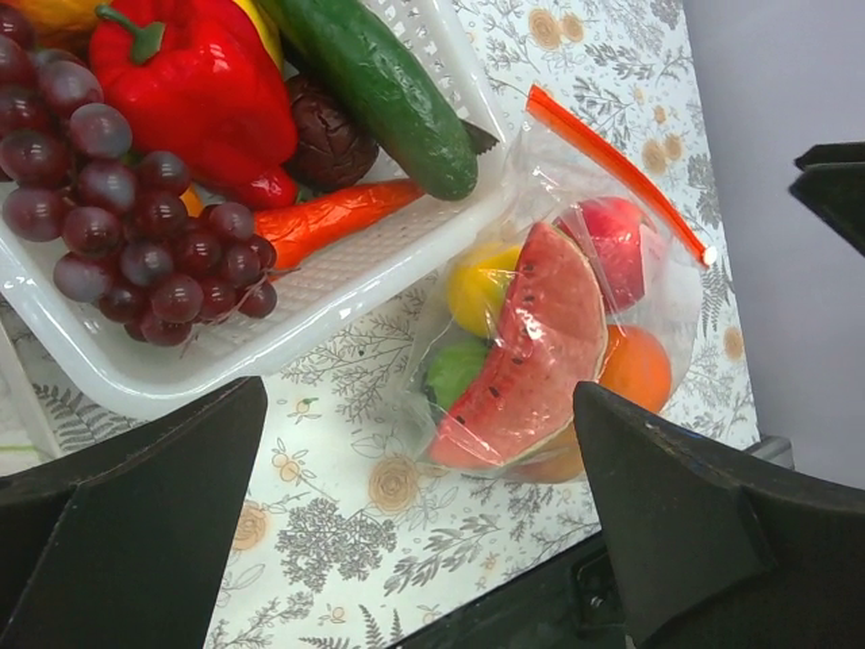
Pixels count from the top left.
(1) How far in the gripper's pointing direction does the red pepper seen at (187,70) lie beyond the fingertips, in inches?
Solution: 5.3 inches
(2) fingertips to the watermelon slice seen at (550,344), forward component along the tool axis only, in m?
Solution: 0.097 metres
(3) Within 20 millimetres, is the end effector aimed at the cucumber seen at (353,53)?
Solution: no
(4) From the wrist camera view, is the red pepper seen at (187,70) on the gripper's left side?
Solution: yes
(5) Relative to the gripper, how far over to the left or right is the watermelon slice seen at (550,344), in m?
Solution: right: 0.071 metres
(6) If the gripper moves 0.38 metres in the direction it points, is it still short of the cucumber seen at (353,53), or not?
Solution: no
